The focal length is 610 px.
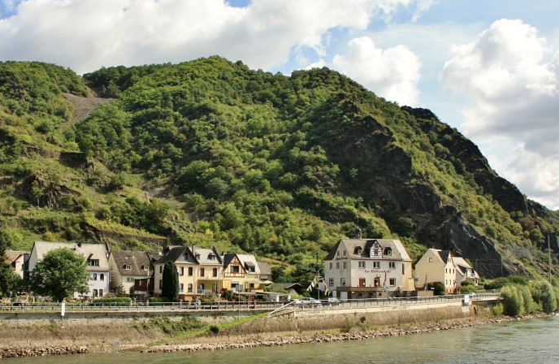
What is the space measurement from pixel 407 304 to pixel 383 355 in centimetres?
2581

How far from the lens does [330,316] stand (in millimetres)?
65514

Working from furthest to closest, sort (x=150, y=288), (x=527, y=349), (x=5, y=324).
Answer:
1. (x=150, y=288)
2. (x=527, y=349)
3. (x=5, y=324)

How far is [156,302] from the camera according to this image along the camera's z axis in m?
62.3

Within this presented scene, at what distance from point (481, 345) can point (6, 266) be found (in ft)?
154

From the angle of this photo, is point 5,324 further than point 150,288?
No

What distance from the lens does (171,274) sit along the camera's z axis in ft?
214

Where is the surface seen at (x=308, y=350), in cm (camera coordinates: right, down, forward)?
(252, 1505, 5473)

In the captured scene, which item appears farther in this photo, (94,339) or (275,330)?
(275,330)

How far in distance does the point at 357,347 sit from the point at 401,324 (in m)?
17.1

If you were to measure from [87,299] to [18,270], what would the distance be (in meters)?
13.8

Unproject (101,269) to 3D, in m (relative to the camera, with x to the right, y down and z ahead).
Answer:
(-21.99, 10.81, 73.87)

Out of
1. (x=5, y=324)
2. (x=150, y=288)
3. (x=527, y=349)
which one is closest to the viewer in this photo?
(x=5, y=324)

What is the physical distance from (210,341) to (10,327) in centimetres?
1743

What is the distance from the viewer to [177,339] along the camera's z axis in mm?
53888

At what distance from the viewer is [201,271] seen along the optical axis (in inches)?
3095

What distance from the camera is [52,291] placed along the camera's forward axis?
5741 centimetres

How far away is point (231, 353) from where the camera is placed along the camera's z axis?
51075 millimetres

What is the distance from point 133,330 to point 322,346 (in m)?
17.7

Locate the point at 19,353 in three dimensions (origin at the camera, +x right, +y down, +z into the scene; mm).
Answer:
(-20027, 13301, 45640)

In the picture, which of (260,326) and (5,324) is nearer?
(5,324)

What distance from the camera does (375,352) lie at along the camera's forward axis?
54.0 metres

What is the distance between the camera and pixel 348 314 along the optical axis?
2653 inches
